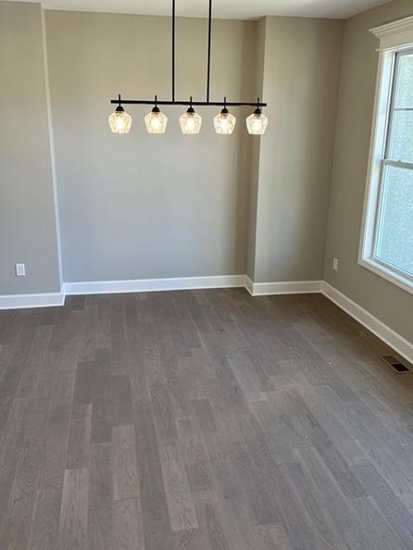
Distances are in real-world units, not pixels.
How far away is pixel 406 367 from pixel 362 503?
1.46 meters

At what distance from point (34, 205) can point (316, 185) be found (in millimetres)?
2689

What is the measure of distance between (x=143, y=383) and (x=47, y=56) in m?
2.96

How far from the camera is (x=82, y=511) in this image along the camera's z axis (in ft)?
6.98

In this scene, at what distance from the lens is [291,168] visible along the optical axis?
4480mm

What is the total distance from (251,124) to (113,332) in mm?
2035

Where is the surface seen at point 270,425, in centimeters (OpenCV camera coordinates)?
(37, 88, 275)

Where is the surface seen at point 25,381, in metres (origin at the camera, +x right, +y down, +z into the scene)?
(-1.23, 0.72, 3.16)

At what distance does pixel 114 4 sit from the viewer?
367 centimetres

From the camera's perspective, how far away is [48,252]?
4278 millimetres

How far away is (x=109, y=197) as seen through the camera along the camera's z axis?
176 inches

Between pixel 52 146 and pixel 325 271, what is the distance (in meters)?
2.94

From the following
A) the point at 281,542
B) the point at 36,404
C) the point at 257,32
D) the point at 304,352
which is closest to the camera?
the point at 281,542

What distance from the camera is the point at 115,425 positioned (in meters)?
2.72

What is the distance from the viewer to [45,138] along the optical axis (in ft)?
13.1

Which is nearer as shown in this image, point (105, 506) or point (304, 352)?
point (105, 506)

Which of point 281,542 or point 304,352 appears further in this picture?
point 304,352

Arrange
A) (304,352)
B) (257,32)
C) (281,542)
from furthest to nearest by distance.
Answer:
1. (257,32)
2. (304,352)
3. (281,542)

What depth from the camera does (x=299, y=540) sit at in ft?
6.59

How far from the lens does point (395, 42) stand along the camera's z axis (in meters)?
3.38

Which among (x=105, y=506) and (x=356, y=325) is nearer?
(x=105, y=506)

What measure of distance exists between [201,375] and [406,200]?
6.71 ft

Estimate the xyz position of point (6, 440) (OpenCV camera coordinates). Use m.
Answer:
(-1.11, 0.91, 2.58)
